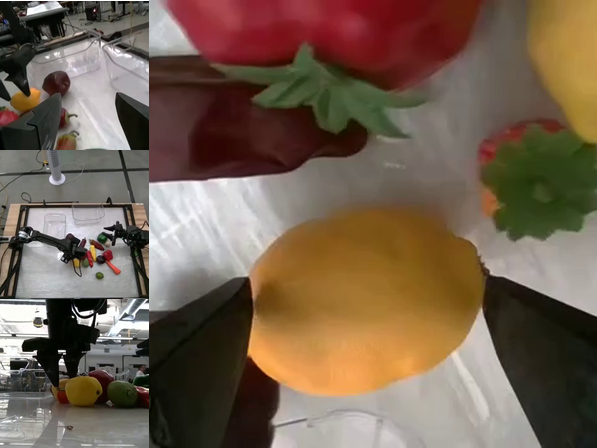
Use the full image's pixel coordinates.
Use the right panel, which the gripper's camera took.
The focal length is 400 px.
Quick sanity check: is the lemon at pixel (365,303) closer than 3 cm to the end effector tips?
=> yes
